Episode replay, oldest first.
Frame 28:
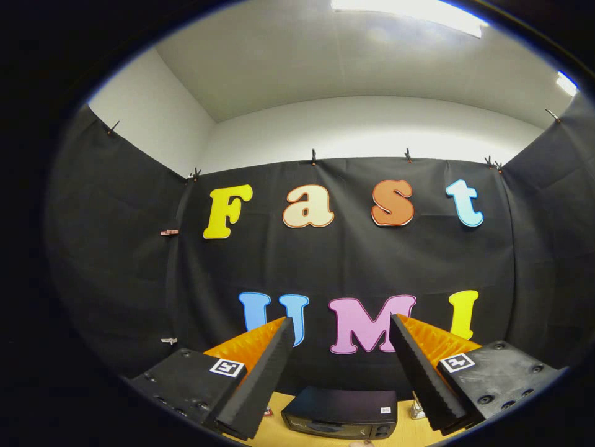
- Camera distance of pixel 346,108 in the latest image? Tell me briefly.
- Depth: 147.0cm.
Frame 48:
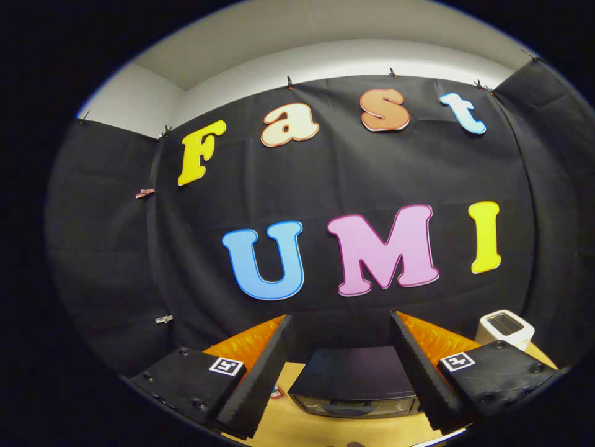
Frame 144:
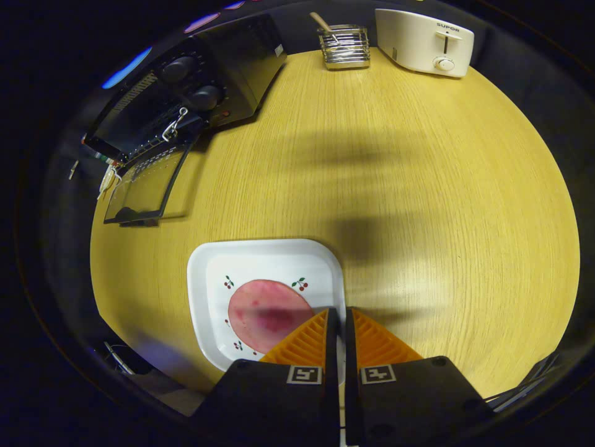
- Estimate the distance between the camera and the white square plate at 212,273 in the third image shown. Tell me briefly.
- Roughly 18.9cm from the viewpoint.
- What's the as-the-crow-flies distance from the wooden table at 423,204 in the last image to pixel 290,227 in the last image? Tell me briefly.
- Close to 12.6cm.
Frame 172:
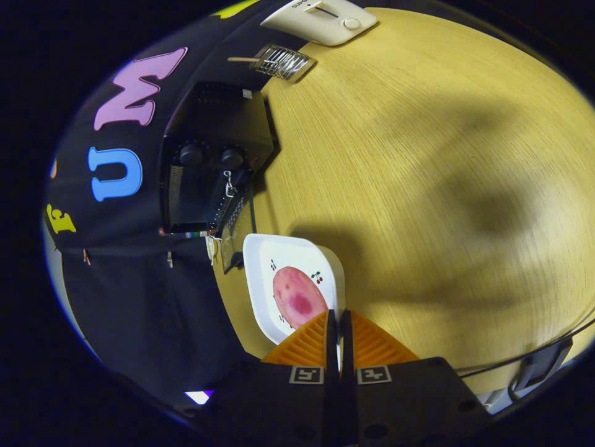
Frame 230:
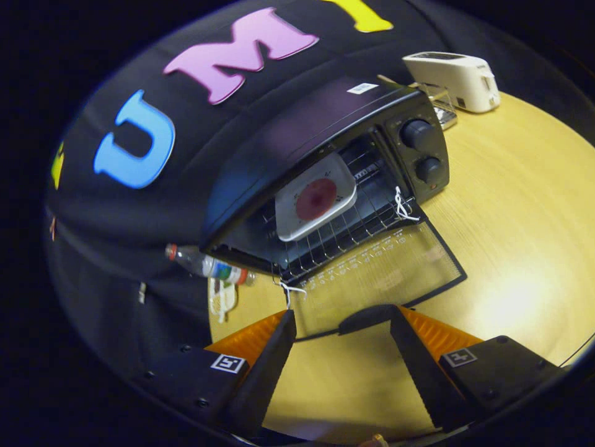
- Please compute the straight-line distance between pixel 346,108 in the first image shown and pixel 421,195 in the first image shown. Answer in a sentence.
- I get 128.3cm.
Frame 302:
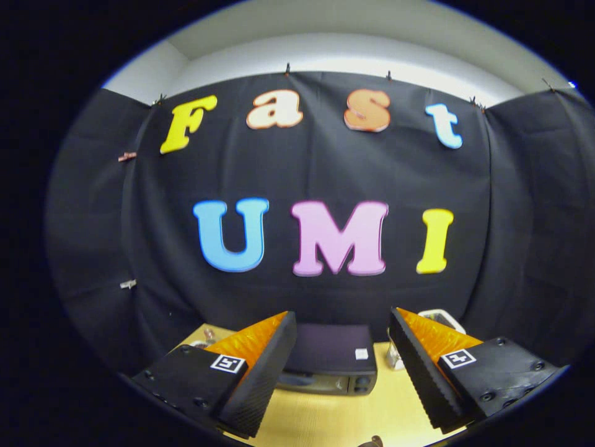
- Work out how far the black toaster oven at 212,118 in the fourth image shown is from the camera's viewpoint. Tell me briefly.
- Around 24.0cm.
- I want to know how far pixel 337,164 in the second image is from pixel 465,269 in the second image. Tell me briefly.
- Straight line: 61.8cm.
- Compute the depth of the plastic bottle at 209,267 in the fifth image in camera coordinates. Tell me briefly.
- 38.2cm, roughly.
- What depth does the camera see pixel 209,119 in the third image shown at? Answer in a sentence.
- I'd estimate 20.7cm.
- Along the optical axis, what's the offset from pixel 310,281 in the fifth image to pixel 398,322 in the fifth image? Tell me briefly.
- Close to -19.2cm.
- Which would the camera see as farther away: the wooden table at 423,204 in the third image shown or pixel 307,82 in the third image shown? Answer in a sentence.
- It's pixel 307,82 in the third image shown.
